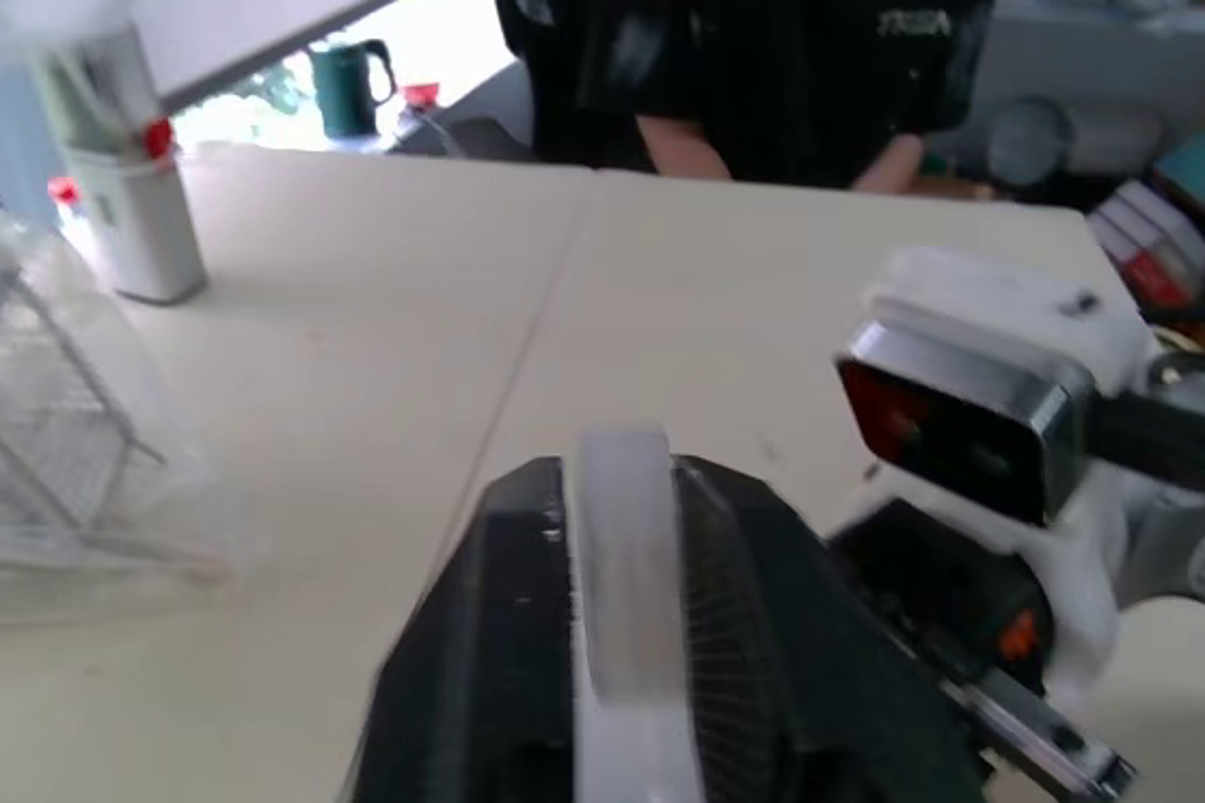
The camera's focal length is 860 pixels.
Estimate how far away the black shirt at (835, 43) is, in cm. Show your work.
Real span: about 45.4 cm
Edge pixels: (590, 43), (979, 43)
Apparent span = 979 - 590 = 389 px
Distance = focal length * real span / apparent span = 860 * 45.4 / 389 = 100.4 cm
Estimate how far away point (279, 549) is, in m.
0.40
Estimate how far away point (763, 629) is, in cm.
6.7
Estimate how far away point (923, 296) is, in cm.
16.3
